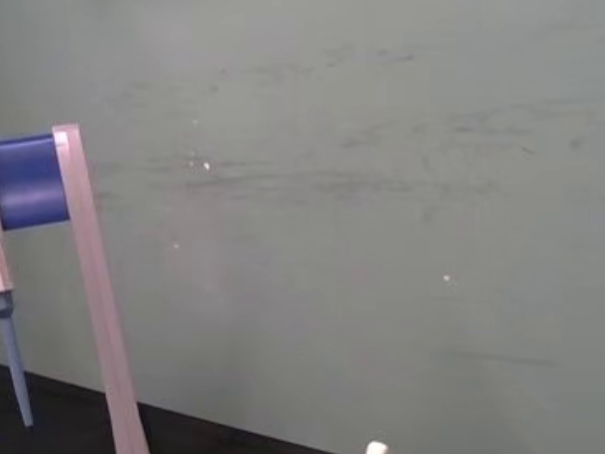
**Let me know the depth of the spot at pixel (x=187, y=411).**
1012 millimeters

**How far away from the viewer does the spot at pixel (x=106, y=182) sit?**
988 millimeters

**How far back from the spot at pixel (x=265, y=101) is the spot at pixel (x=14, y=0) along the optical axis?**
205 millimeters

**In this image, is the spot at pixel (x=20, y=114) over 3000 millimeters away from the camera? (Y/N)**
N

